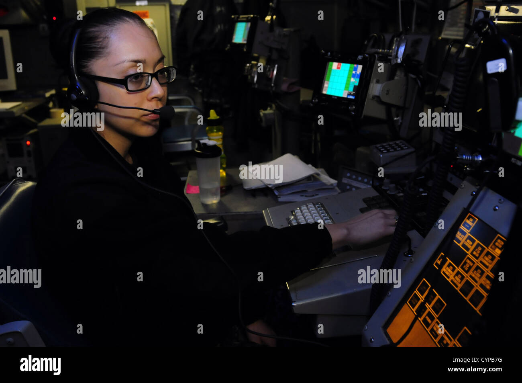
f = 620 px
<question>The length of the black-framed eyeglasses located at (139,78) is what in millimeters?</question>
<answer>168mm.</answer>
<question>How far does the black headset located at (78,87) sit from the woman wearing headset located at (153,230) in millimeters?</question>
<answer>274mm.</answer>
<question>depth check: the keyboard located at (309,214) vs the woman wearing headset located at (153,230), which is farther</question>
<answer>The keyboard.</answer>
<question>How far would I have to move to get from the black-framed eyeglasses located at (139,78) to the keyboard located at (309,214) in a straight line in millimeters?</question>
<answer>480mm.</answer>
